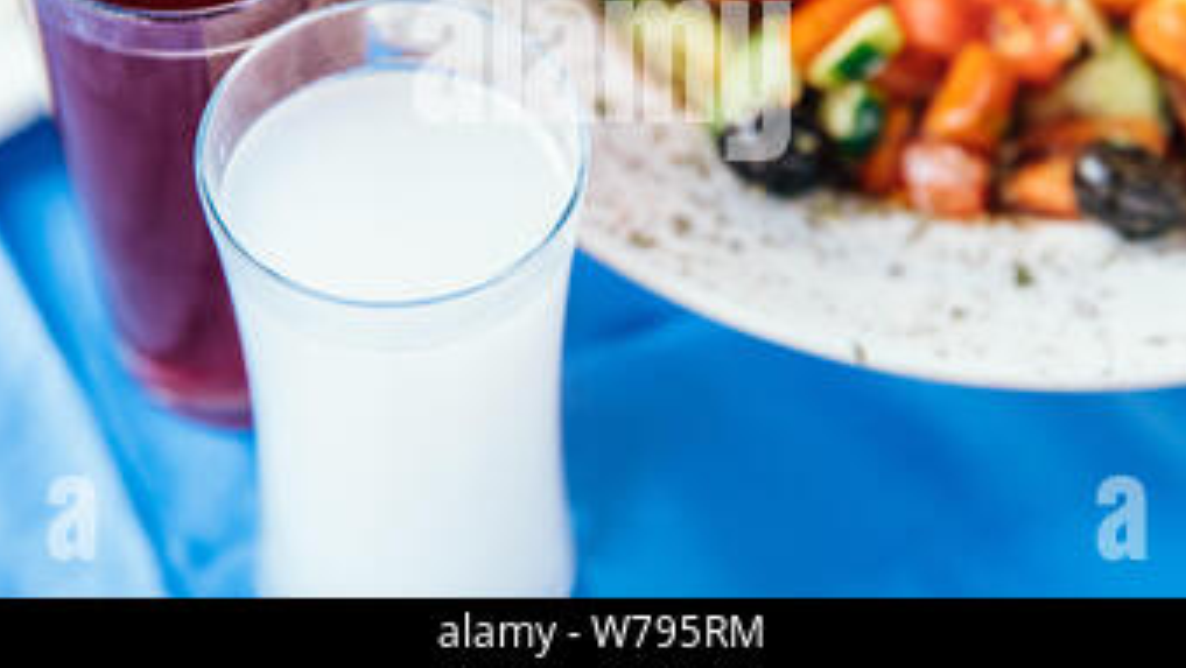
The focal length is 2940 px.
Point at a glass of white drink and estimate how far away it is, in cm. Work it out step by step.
Pixel: (400, 295)
Opposite edges: (379, 1), (421, 589)
Span in the image = sqrt((421 - 379)**2 + (589 - 1)**2) = 589 px
Physical span ~ 9.1 cm
Depth = focal length * physical span / span in the image = 2940 * 9.1 / 589 = 45.4 cm
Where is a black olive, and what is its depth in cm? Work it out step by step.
Pixel: (1131, 190)
Opposite edges: (1079, 162), (1184, 218)
Span in the image = sqrt((1184 - 1079)**2 + (218 - 162)**2) = 119 px
Physical span ~ 2.1 cm
Depth = focal length * physical span / span in the image = 2940 * 2.1 / 119 = 51.9 cm
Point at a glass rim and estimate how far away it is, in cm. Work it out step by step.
Pixel: (358, 299)
Opposite edges: (194, 148), (589, 169)
Span in the image = sqrt((589 - 194)**2 + (169 - 148)**2) = 396 px
Physical span ~ 6.1 cm
Depth = focal length * physical span / span in the image = 2940 * 6.1 / 396 = 45.3 cm
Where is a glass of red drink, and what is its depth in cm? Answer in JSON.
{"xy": [173, 8], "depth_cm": 47.0}
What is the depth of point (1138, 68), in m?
0.555
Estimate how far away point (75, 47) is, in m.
0.465
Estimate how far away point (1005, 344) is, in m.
0.485
